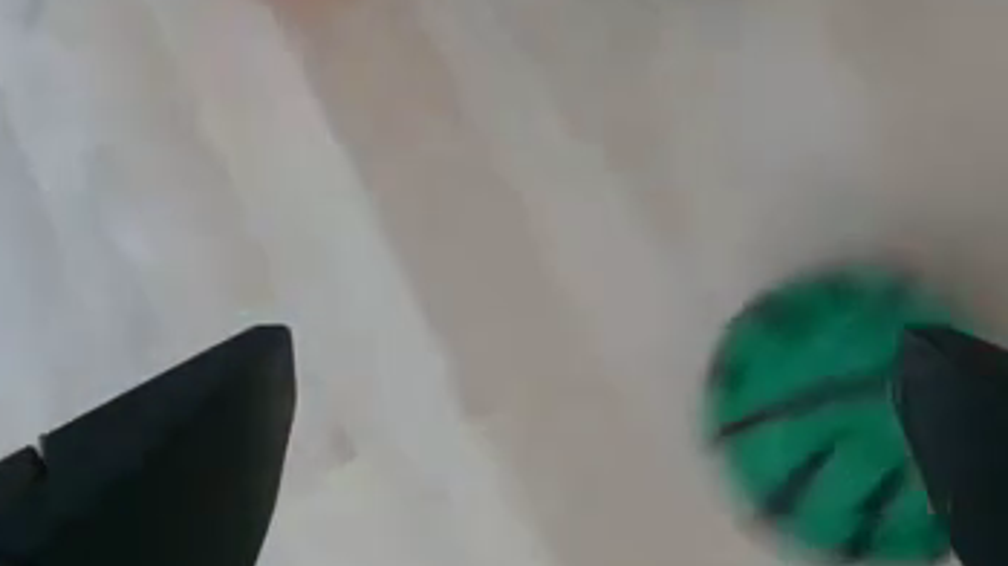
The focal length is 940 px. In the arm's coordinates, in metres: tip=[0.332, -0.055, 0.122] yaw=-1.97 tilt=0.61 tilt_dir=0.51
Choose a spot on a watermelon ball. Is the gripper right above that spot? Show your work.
Watermelon ball: pixel (836, 454)
Going straight down, the gripper lands at: (777, 312)
Offset right in the image ≈ 0.012 m
Offset up in the image ≈ -0.024 m
Image right, in the arm's axes = (cos(yaw), sin(yaw)) = (cos(-1.97), sin(-1.97)) = (-0.389, -0.921)
Image up, in the arm's axes = (-sin(yaw), cos(yaw)) = (0.921, -0.389)
Move = offset right × image right + offset up × image up = 0.012 × (-0.389, -0.921) + (-0.024) × (0.921, -0.389) = (-0.027, -0.002) m
New position = tip + move = (0.332, -0.055) + (-0.027, -0.002) = (0.305, -0.057) m
Length of the move = √((-0.027)² + (-0.002)²) = 0.027 m
Lined up (within 0.02 m)? 0.027 ≥ 0.02, so no
